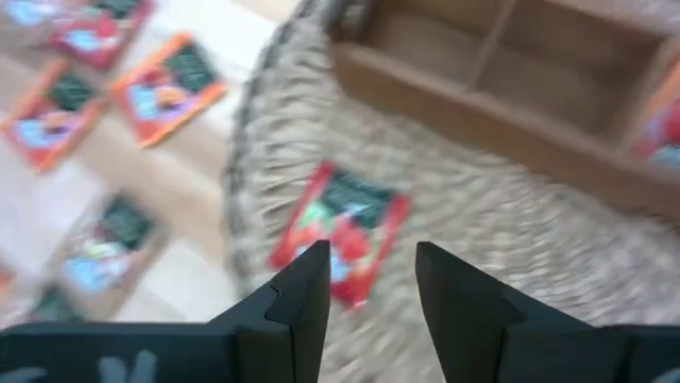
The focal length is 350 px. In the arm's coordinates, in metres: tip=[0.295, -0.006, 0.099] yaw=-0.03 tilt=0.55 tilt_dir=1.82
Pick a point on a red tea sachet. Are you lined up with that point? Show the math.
Red tea sachet: pixel (351, 212)
Where the gripper would land: (387, 252)
Gap right in the image ≈ -0.023 m
Gap up in the image ≈ 0.025 m
Image right, in the arm's axes = (cos(yaw), sin(yaw)) = (cos(-0.03), sin(-0.03)) = (1.000, -0.030)
Image up, in the arm's axes = (-sin(yaw), cos(yaw)) = (0.030, 1.000)
Move = gap right · image right + gap up · image up = -0.023 · (1.000, -0.030) + 0.025 · (0.030, 1.000) = (-0.022, 0.026) m
Goal = tip + move = (0.295, -0.006) + (-0.022, 0.026) = (0.273, 0.020) m
Distance to move = √((-0.022)² + 0.026²) = 0.034 m
Lined up (within 0.02 m)? 0.034 ≥ 0.02, so no
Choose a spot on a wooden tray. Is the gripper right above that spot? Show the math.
Wooden tray: pixel (527, 75)
Where the gripper would land: (387, 252)
Gap right in the image ≈ 0.088 m
Gap up in the image ≈ 0.110 m
Image right, in the arm's axes = (cos(yaw), sin(yaw)) = (cos(-0.03), sin(-0.03)) = (1.000, -0.030)
Image up, in the arm's axes = (-sin(yaw), cos(yaw)) = (0.030, 1.000)
Move = gap right · image right + gap up · image up = 0.088 · (1.000, -0.030) + 0.110 · (0.030, 1.000) = (0.091, 0.107) m
Goal = tip + move = (0.295, -0.006) + (0.091, 0.107) = (0.386, 0.101) m
Distance to move = √(0.091² + 0.107²) = 0.140 m
Lined up (within 0.02 m)? 0.140 ≥ 0.02, so no
